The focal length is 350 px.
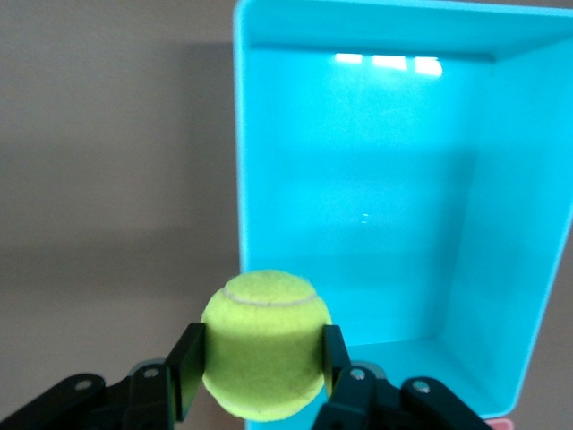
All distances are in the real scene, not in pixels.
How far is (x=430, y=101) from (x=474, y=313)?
22.0 cm

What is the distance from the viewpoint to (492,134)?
0.33 m

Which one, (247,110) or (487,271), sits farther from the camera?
(487,271)

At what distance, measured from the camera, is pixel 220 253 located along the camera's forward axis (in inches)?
12.60

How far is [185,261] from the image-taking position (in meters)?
0.32

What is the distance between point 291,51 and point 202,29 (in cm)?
6.9

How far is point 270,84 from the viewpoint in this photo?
28.1cm

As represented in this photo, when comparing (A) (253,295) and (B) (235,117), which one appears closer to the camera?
(A) (253,295)

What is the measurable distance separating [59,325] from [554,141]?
0.45 m

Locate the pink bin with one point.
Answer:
[500,423]

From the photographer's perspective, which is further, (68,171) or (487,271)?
(487,271)

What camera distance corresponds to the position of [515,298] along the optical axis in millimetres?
308

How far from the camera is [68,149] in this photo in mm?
271

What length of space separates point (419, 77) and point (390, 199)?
11.1 centimetres

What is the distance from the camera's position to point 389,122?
308mm

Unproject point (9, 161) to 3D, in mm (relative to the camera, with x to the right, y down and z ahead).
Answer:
(-217, -43, 267)

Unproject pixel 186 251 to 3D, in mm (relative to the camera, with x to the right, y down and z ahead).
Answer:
(-92, 32, 314)

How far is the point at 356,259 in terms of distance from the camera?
1.135 ft
